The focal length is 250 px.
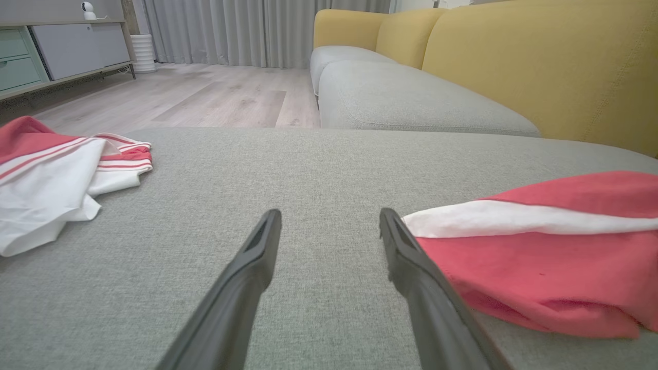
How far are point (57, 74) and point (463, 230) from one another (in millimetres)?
2452

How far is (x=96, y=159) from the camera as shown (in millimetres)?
242

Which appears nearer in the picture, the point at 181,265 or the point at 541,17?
the point at 181,265

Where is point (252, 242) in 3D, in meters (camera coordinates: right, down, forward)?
(-0.026, 0.016, 0.086)

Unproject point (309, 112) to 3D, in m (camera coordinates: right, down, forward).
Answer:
(-0.138, -0.581, 1.745)

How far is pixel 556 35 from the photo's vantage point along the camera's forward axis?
0.664 meters

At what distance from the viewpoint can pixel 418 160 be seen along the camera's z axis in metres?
0.313

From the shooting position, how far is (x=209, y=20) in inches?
118.79

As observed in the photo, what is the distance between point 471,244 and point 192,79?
2944 millimetres

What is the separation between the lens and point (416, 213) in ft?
0.643

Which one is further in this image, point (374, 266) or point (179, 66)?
point (179, 66)

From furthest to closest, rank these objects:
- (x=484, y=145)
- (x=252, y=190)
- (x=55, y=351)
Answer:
(x=484, y=145) > (x=252, y=190) > (x=55, y=351)

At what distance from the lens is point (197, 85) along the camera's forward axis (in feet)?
7.347

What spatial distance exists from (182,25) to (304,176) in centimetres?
388.8

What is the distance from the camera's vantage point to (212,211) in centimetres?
21.9

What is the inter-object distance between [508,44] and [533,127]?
377 millimetres

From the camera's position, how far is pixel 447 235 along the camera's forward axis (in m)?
0.187

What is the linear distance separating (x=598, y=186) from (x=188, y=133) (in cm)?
47.9

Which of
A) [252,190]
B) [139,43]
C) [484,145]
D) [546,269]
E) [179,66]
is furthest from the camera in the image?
[179,66]

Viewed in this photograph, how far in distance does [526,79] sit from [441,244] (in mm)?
889

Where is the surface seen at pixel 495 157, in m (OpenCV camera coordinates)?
(0.226, -0.053, 0.336)

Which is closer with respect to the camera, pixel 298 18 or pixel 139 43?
pixel 139 43

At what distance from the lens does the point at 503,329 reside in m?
0.152
